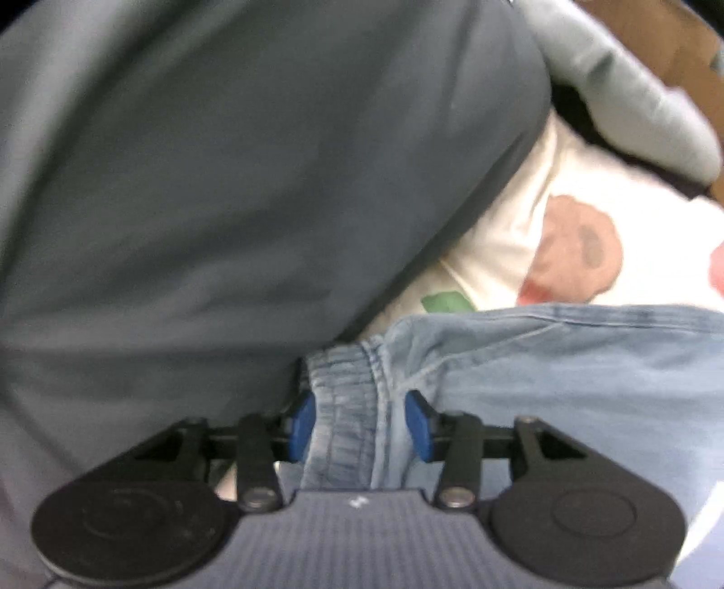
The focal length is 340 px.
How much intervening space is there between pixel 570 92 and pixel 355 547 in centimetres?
34.9

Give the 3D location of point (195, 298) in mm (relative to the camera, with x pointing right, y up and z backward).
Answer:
(-92, 9, -166)

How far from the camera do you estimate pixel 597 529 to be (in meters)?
0.039

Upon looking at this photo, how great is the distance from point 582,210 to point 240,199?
22.2cm

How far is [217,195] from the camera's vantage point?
150 mm

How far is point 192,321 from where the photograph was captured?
6.64 inches

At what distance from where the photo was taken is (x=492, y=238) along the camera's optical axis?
21.7cm

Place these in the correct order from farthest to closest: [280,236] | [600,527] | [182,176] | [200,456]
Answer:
[280,236]
[182,176]
[200,456]
[600,527]

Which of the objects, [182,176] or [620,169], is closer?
[182,176]

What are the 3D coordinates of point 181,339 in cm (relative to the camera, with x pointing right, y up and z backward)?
(-10.2, -1.4, -16.7)

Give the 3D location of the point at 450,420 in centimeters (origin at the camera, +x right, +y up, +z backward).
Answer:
(2.7, -3.3, -9.9)

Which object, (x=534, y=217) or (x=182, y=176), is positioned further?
(x=534, y=217)

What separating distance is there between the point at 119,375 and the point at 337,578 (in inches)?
7.24

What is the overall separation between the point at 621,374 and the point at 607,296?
0.058 metres

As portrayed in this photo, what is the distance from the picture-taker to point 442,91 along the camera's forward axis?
16.5 centimetres

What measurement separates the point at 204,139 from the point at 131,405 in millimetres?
159

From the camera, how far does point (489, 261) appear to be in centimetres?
21.9

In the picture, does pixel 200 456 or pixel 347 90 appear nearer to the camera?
pixel 200 456

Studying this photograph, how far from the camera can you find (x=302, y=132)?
155 mm

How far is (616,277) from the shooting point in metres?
0.178

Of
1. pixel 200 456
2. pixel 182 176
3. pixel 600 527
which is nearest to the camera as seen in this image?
pixel 600 527

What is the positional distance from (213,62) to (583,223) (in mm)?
246

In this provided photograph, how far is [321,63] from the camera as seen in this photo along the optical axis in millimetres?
138
